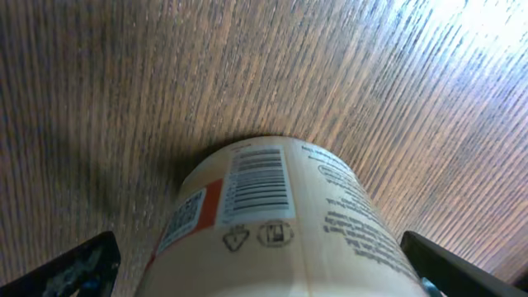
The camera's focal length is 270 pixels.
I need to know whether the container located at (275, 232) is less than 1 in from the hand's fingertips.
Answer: No.
